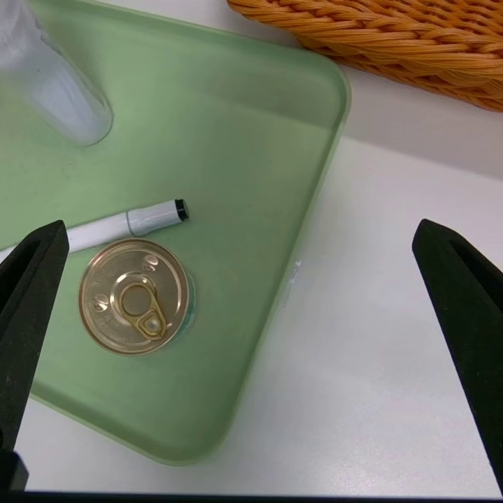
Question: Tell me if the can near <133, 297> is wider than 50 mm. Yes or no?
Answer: yes

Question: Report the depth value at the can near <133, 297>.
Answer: roughly 259 mm

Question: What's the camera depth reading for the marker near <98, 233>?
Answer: roughly 290 mm

